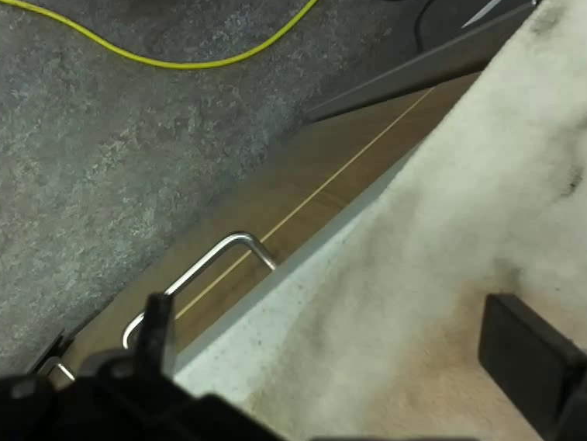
Q1. Find a metal drawer handle. Give the pixel, then the depth in cm.
A1. (208, 258), 34.3 cm

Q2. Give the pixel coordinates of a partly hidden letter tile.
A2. Not in this picture

